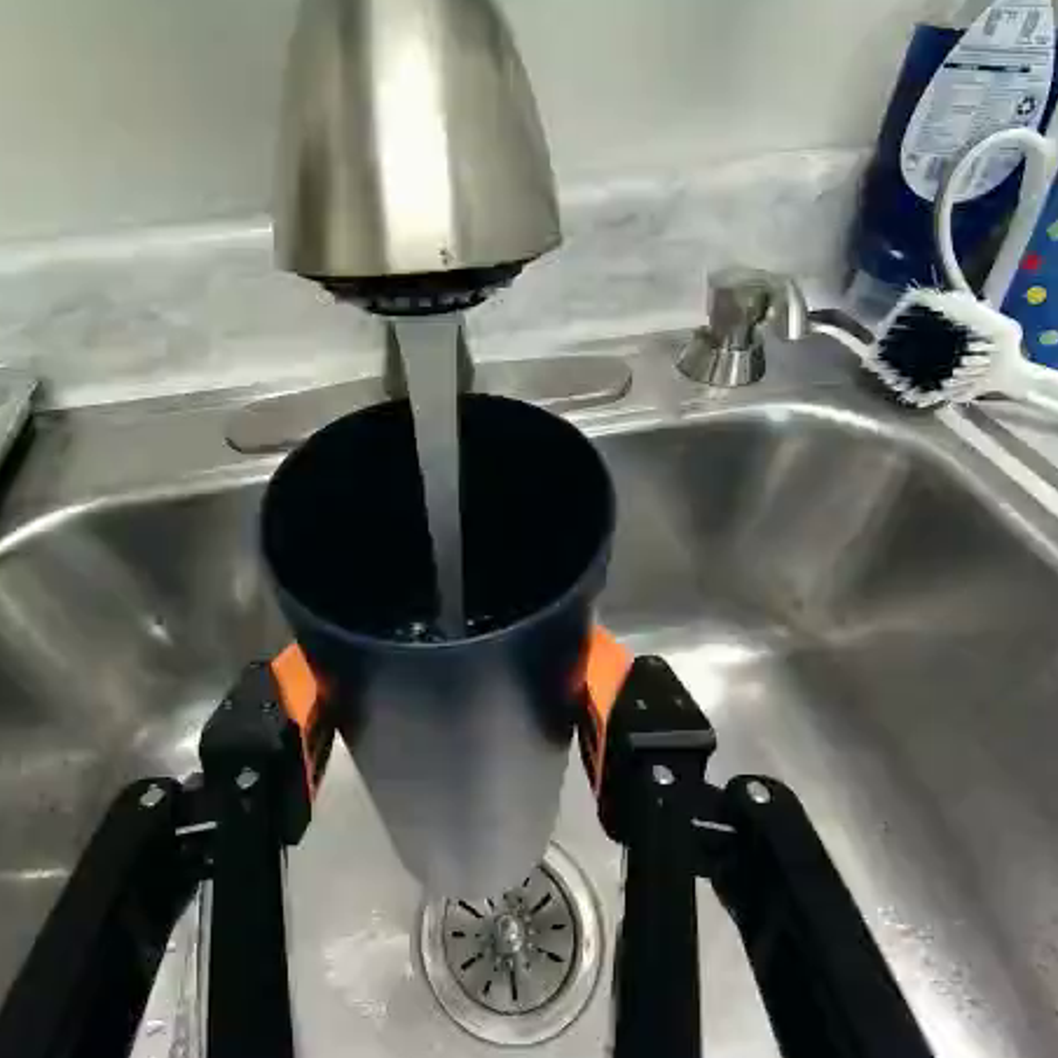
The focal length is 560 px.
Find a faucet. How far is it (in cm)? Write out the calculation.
Location: (722, 354)
Edges: (727, 387), (769, 273)
Apparent size = sqrt((769 - 727)^2 + (387 - 273)^2) = 121 px
True size ≈ 6.9 cm
Distance = focal length * true size / apparent size = 560 * 6.9 / 121 = 31.9 cm
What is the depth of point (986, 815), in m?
0.29
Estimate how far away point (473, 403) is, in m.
0.13
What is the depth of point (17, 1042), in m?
0.08
